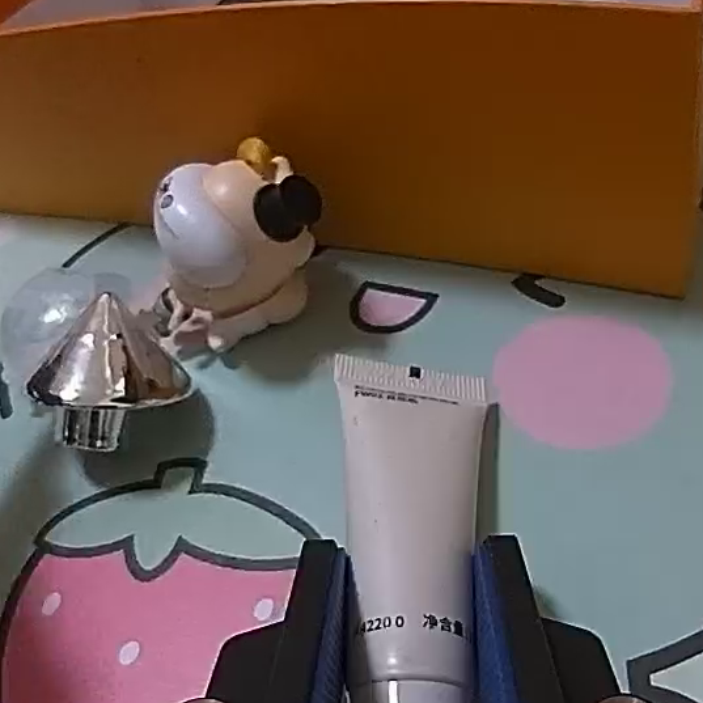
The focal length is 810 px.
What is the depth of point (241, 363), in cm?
17.8
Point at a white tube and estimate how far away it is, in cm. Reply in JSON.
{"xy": [415, 579], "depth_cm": 11.2}
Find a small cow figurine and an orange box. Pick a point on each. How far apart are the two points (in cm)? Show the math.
Small cow figurine: at (232, 252), depth ≈ 15.7 cm
Orange box: at (330, 121), depth ≈ 16.7 cm
Offset across the image ≈ 3.5 cm
Depth offset = 16.7 - 15.7 = 1.0 cm
Total distance = sqrt(offset across the image^2 + depth offset^2) = sqrt(3.5^2 + 1.0^2) = 3.6 cm
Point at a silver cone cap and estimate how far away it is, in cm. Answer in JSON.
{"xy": [101, 356], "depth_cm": 15.4}
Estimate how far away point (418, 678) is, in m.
0.102
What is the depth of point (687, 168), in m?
0.144
